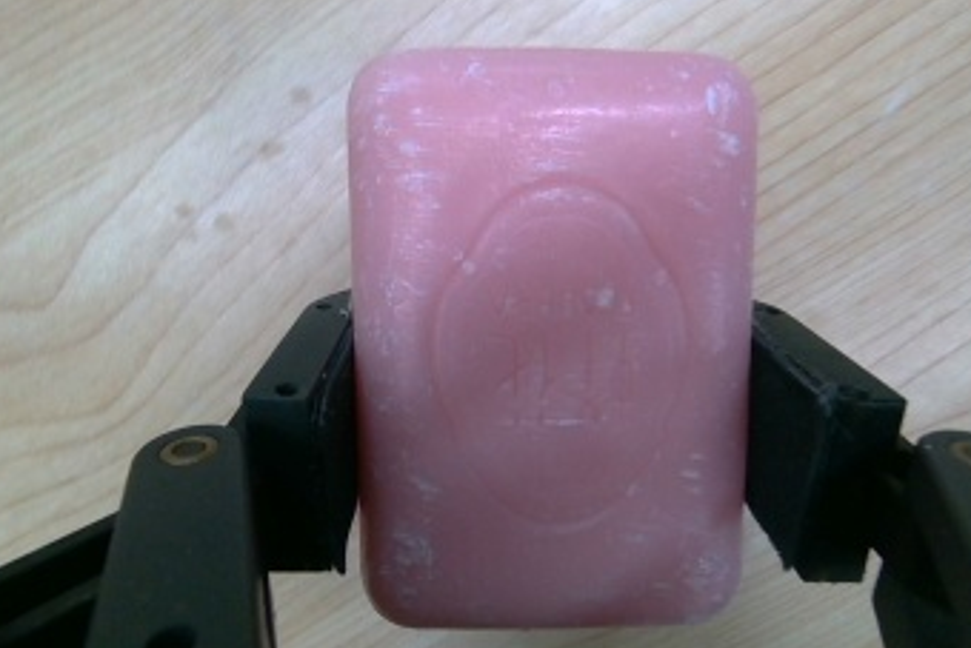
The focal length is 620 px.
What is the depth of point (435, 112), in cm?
6.4
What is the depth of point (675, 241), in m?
0.066
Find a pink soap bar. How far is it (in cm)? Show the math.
Location: (555, 164)
Endpoints: (552, 52), (552, 623)
Size in the image = 623 − 52 = 571 px
Real size ≈ 6.4 cm
Depth = focal length × real size / size in the image = 620 × 6.4 / 571 = 6.9 cm
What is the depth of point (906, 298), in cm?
12.8
